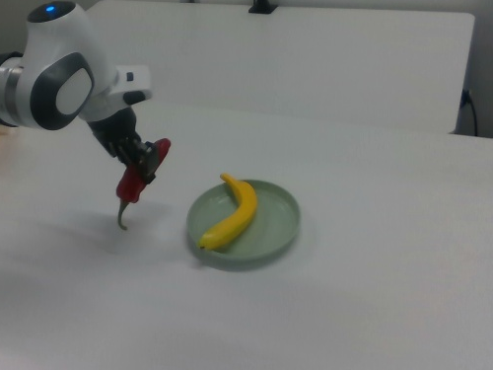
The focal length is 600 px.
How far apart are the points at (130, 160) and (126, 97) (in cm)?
13.7
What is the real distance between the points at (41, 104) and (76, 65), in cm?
7.2
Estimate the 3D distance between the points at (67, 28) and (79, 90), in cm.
8.4
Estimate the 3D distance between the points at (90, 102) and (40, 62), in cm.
11.7
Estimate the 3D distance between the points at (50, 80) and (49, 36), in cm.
6.3
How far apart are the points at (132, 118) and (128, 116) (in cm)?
1.3
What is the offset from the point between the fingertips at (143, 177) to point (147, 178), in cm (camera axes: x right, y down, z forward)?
0.8, 0.0, -2.9
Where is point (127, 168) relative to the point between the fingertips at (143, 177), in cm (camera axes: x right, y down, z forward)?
-2.7, -1.6, -0.8
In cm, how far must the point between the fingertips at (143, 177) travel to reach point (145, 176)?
3.4
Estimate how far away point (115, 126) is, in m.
0.922
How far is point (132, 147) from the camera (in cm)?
95.4
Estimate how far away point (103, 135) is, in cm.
93.3
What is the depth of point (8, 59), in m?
0.823
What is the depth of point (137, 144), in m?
0.954
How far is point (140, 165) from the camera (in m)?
0.994
